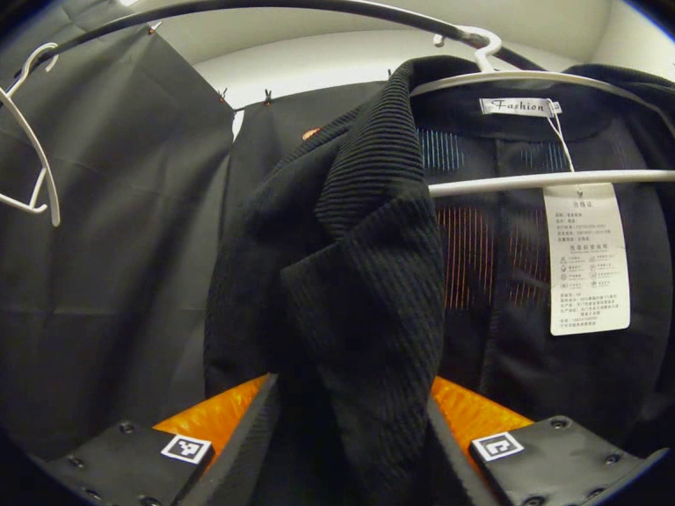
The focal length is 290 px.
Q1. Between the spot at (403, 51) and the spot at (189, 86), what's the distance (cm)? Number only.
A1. 118.3

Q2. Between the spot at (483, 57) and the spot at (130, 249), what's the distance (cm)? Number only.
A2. 85.0

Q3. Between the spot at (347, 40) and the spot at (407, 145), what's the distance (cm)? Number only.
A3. 180.6

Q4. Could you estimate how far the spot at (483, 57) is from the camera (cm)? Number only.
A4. 13.4

